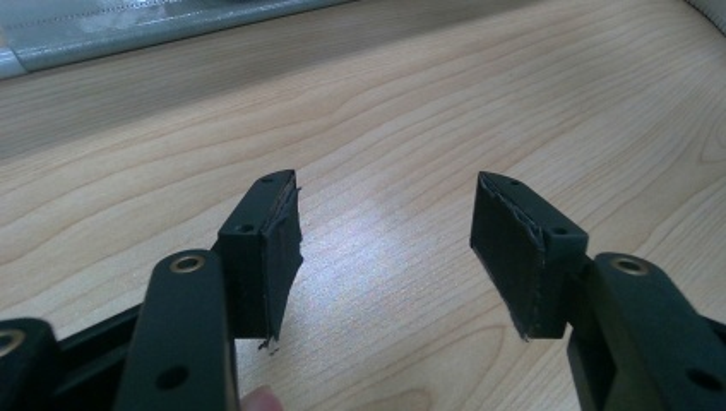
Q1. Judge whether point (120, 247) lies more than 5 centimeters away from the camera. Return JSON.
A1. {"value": true}

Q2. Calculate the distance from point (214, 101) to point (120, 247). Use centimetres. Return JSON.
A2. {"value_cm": 8}

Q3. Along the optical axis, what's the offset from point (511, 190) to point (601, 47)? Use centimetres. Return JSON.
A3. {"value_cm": 17}

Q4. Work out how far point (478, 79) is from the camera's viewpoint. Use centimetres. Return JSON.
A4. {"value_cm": 22}

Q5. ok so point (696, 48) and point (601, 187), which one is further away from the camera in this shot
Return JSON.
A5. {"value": "point (696, 48)"}

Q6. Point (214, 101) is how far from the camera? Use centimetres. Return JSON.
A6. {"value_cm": 17}

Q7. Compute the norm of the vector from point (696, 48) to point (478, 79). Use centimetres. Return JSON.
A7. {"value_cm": 21}

